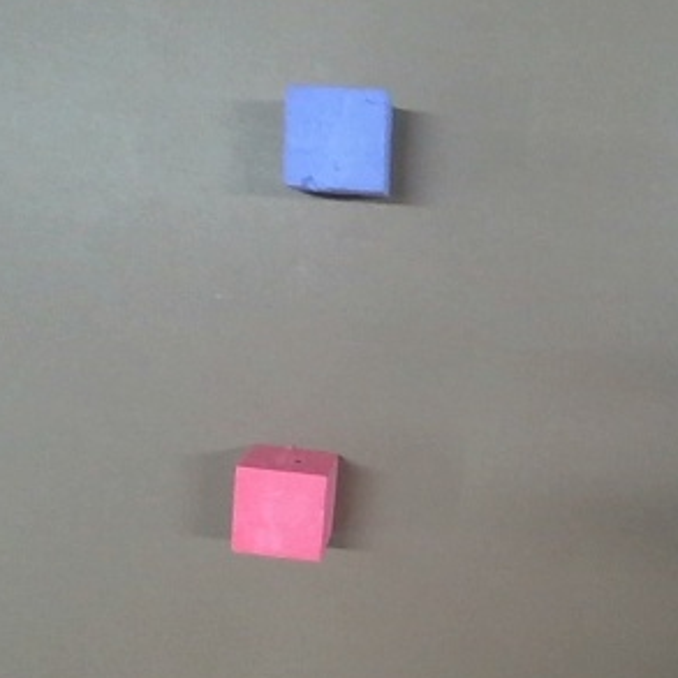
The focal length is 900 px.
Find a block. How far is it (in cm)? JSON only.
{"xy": [336, 126], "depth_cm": 53.3}
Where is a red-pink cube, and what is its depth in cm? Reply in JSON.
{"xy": [285, 484], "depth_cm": 57.6}
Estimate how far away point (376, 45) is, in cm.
57.9
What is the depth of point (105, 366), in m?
0.622
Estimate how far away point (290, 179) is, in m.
0.540
